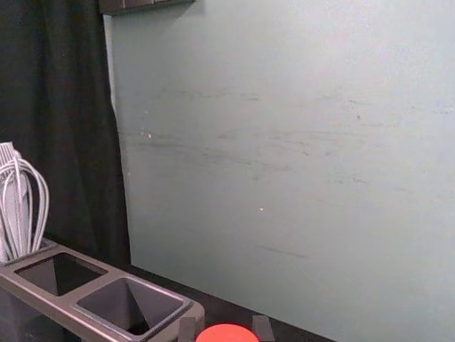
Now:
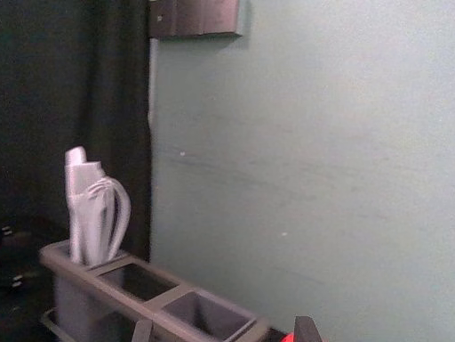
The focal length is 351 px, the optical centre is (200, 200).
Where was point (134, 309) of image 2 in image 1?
[45, 305]
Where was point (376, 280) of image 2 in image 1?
[360, 248]
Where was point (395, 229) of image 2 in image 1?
[375, 191]
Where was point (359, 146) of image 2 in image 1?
[329, 106]
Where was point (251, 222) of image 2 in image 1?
[227, 200]
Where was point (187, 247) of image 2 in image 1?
[165, 233]
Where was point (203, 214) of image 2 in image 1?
[177, 197]
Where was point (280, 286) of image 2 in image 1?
[263, 264]
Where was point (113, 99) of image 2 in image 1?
[69, 84]
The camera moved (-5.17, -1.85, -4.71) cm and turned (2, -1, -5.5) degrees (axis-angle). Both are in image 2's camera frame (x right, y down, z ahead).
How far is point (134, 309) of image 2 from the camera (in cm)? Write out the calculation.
Match in image 1: (45, 305)
Lens distortion: small
Corrected for the turn = (45, 305) rotated by (-2, 1, 5.5) degrees = (41, 302)
Disparity in x = 41 - 134 = -93 px
Pixels from centre = 41 - 200 = -159 px
Depth = (focal length * move right - pixels from centre * move ahead) / disparity = (351 * (-5.17) - (-159) * (-4.71)) / (-93) = (-1814.67 - 748.89) / (-93) = -2563.56 / (-93) = 27.6 cm
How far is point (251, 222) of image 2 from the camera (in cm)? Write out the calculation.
Match in image 1: (227, 200)
Lens distortion: small
Corrected for the turn = (227, 200) rotated by (-2, 1, 5.5) degrees = (232, 215)
Disparity in x = 232 - 251 = -19 px
Pixels from centre = 232 - 200 = 32 px
Depth = (focal length * move right - pixels from centre * move ahead) / disparity = (351 * (-5.17) - 32 * (-4.71)) / (-19) = (-1814.67 - (-150.72)) / (-19) = -1663.95 / (-19) = 87.6 cm
